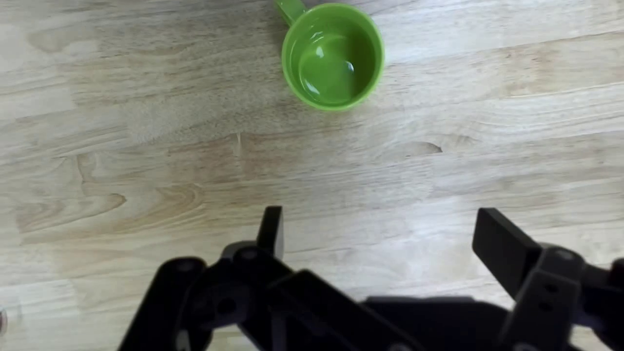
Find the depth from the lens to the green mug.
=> 15.0in
